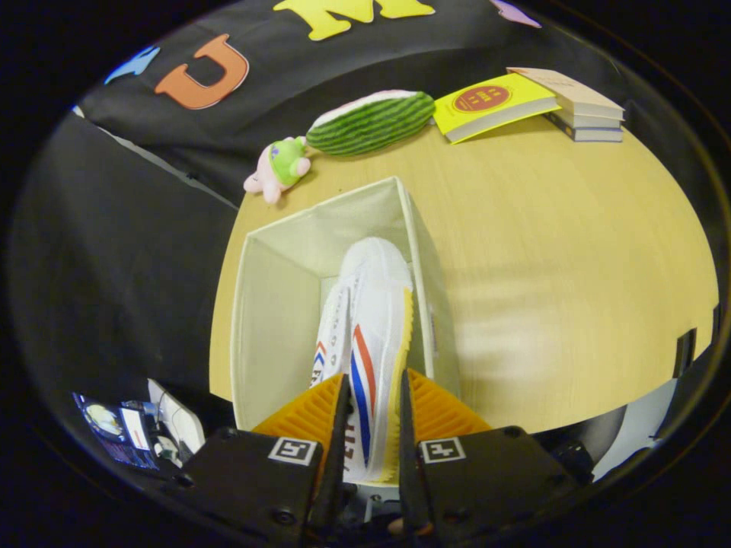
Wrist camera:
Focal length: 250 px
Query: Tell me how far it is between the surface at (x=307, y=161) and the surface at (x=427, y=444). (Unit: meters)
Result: Best guess: 0.598 meters.
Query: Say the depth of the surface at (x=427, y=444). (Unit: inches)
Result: The camera is 2.4 inches from the surface at (x=427, y=444).
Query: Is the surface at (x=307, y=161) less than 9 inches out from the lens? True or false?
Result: False
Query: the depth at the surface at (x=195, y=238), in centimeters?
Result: The camera is 78.1 centimeters from the surface at (x=195, y=238).
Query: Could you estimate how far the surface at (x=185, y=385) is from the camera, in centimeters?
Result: It's roughly 68.1 centimeters from the lens.
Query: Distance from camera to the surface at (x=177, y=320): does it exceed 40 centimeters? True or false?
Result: True
